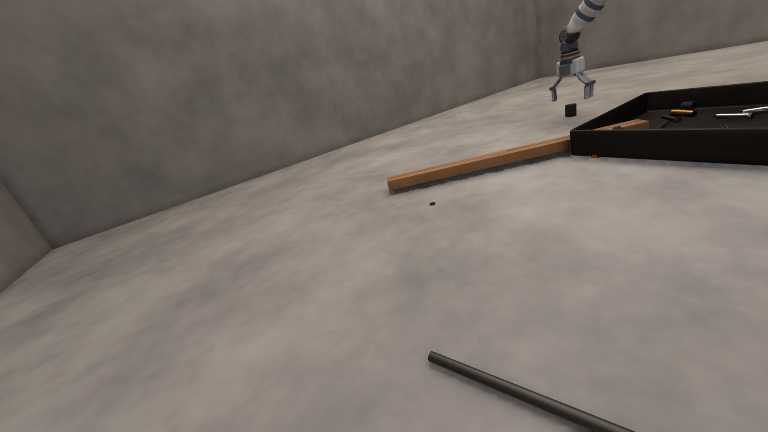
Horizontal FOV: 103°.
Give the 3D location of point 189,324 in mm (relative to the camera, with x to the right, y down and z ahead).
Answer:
(-350, 195, 556)

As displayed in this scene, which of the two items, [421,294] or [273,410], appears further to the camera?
[421,294]

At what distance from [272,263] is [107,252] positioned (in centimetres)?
84.8

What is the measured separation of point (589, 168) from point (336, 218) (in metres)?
0.647

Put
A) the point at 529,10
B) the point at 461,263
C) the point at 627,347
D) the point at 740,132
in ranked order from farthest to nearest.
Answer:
the point at 529,10 > the point at 740,132 > the point at 461,263 > the point at 627,347

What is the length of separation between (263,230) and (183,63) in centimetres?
111.2

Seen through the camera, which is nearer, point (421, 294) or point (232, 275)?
point (421, 294)

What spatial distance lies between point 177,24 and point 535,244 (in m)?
1.768

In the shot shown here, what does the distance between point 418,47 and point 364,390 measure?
2.216 meters

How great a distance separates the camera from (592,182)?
0.673 m

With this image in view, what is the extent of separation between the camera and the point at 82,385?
18.73 inches

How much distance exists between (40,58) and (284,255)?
56.38 inches

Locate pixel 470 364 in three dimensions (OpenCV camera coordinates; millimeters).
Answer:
(96, 165, 344)

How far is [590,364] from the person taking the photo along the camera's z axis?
31.1cm

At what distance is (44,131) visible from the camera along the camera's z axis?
1.276 meters

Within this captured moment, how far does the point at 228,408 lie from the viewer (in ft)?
1.216

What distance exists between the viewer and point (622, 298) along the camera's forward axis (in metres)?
0.375

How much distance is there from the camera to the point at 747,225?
0.436 meters

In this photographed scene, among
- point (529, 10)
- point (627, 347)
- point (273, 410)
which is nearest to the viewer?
point (627, 347)

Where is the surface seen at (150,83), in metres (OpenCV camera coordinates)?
(-1.070, -0.607, 1.417)

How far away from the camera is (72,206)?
1369 mm

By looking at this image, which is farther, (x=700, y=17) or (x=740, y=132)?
(x=700, y=17)

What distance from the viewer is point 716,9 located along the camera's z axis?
1.798 m
